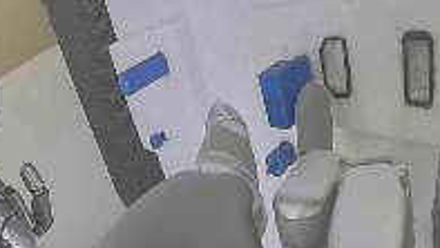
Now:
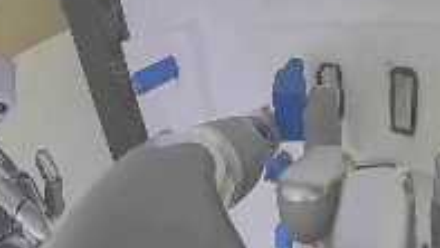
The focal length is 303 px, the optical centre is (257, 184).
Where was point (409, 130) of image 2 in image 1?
[426, 101]
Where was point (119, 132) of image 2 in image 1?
[111, 141]
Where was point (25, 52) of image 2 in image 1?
[16, 70]
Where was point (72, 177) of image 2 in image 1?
[69, 192]
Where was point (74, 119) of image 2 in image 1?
[68, 133]
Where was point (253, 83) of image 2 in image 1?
[248, 70]
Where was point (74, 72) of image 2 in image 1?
[65, 86]
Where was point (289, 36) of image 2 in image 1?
[286, 13]
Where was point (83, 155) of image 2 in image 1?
[79, 168]
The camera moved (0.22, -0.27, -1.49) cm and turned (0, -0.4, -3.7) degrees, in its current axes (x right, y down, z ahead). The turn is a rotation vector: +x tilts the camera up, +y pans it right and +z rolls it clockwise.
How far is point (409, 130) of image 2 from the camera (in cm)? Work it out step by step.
In image 1: (426, 101)
Lens distortion: too large to triangulate
Estimated depth ≈ 11.6 cm
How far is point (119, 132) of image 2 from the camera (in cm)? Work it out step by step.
In image 1: (111, 141)
Lens distortion: too large to triangulate
Estimated depth ≈ 51.3 cm
